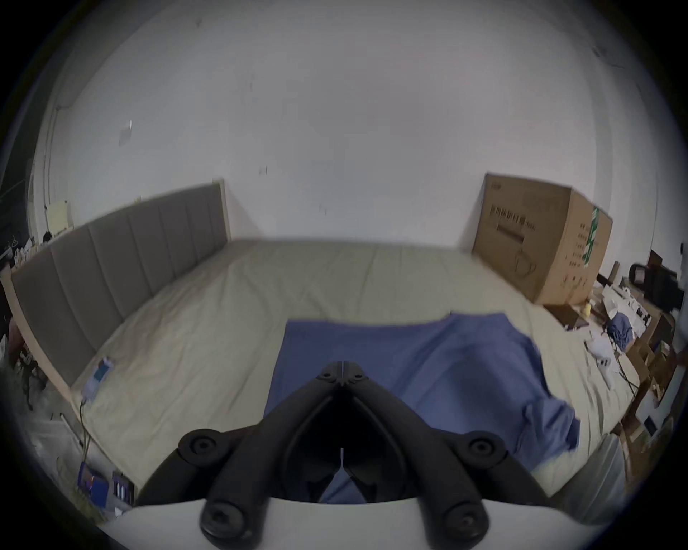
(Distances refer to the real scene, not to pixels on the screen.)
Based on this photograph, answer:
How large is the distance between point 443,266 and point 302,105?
3.480ft

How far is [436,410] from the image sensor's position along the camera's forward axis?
289 millimetres

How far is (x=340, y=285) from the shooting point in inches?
26.26

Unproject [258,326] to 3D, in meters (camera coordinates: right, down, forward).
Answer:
(-0.213, 0.127, 0.469)

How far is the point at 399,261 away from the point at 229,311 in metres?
0.68

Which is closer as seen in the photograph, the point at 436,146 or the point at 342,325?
the point at 342,325

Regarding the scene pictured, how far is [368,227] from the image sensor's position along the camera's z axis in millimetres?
1091

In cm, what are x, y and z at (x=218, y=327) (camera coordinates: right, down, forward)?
(-32.6, 13.4, 45.0)

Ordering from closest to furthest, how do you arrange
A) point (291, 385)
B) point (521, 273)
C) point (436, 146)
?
point (291, 385)
point (521, 273)
point (436, 146)

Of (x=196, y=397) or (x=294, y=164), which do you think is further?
(x=294, y=164)

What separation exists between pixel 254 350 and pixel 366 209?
88.5 cm

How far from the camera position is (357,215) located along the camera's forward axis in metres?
1.06

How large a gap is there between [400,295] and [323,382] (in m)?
0.57

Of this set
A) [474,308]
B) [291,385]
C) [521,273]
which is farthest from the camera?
[521,273]

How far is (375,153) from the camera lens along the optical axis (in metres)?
0.91

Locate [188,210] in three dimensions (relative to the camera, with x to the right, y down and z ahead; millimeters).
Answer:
(-696, -293, 705)

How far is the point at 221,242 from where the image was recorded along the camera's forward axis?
1.01 m

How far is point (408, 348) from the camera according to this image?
42.7 centimetres

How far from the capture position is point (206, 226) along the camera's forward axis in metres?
0.85

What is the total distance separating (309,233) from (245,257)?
1.306 feet

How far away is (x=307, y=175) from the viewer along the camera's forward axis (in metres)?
0.97

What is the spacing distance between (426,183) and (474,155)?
0.35 meters

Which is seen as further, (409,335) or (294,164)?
(294,164)
